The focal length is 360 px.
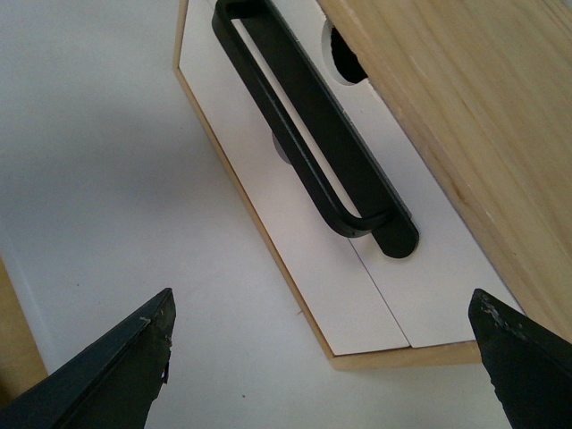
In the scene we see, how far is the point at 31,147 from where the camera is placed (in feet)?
0.980

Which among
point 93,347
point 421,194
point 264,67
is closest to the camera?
point 93,347

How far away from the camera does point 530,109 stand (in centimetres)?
20.6

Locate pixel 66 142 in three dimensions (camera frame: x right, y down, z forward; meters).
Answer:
(-0.194, -0.067, 0.311)

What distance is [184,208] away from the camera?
1.073 ft

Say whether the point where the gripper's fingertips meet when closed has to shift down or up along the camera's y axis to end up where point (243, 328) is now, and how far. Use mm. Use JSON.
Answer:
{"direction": "down", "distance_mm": 71}

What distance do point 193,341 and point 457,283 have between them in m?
0.205

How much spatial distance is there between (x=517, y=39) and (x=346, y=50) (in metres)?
0.140

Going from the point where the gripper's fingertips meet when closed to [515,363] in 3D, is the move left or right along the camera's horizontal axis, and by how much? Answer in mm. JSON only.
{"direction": "right", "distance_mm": 46}

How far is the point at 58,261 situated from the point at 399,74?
271 mm

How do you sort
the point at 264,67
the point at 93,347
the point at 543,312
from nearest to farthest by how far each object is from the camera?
the point at 93,347
the point at 543,312
the point at 264,67

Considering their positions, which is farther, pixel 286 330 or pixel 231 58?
pixel 286 330

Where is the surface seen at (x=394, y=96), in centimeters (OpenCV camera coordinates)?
(5.0, -5.7, 16.5)

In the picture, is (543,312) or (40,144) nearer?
(543,312)

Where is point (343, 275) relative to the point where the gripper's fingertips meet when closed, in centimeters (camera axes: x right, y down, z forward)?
(3.2, 1.7, 14.8)

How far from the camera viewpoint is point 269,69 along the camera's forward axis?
21.7 centimetres

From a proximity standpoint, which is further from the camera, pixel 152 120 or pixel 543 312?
pixel 152 120

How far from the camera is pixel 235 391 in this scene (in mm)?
280

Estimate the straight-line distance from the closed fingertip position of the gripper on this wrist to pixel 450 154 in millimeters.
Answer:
99

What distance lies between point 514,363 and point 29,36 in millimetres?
448

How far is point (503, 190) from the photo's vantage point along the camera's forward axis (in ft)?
0.529

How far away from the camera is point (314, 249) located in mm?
271

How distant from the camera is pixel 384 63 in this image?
0.166 metres

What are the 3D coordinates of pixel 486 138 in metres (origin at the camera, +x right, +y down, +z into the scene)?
(0.098, -0.039, 0.174)

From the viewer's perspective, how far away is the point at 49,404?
61mm

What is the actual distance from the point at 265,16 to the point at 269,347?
0.249 metres

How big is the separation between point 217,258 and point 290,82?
0.569 ft
